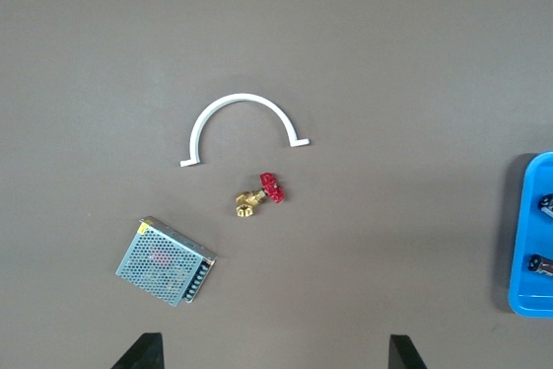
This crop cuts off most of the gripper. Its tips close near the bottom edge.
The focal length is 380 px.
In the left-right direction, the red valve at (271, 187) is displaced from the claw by 0.033 meters to the left.
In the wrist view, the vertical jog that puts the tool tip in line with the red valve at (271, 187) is 0.061 meters up.
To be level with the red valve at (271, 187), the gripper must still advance 0.413 meters.
